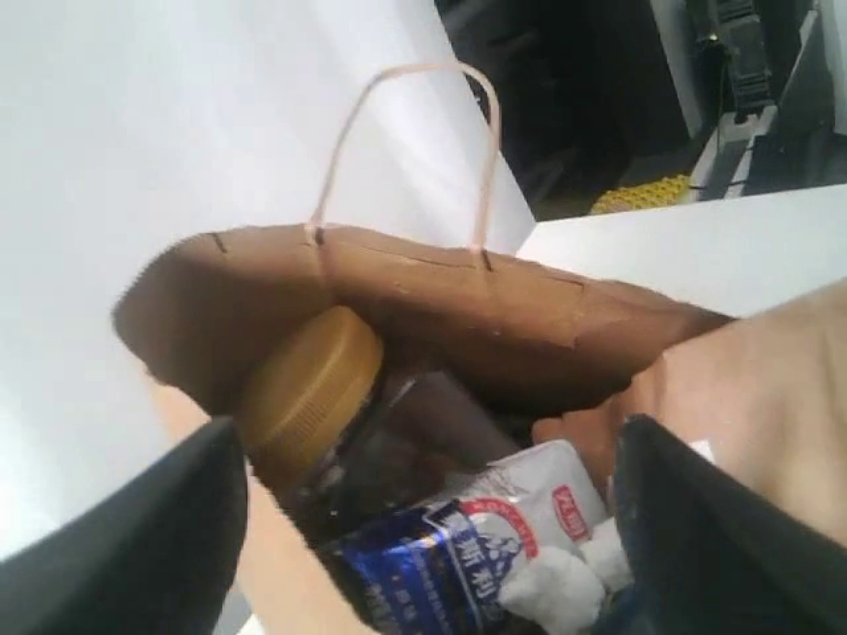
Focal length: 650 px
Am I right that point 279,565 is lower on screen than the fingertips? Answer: Yes.
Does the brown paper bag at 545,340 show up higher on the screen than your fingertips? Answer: Yes.
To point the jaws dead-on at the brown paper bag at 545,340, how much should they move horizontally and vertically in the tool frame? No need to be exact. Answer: It's 5 cm to the right and 4 cm down.
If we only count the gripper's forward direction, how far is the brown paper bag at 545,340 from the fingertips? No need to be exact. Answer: Estimated 14 cm.
